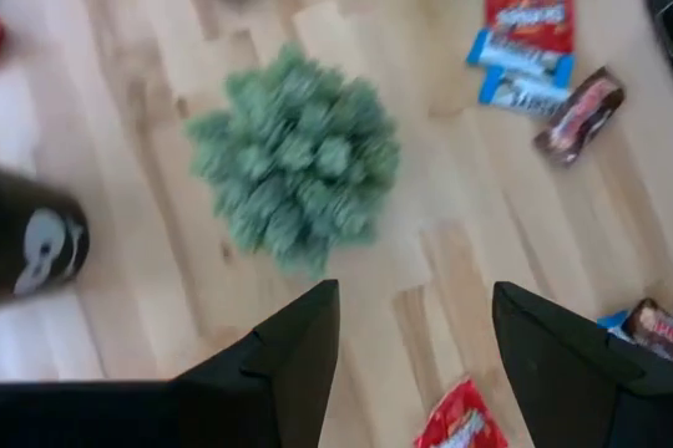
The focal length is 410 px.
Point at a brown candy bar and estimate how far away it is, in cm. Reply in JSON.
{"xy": [592, 105], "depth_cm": 35.4}
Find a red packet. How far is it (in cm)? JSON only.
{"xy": [536, 20], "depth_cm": 37.2}
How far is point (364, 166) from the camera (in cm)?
25.6
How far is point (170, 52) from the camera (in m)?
0.384
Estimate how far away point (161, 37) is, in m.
0.385
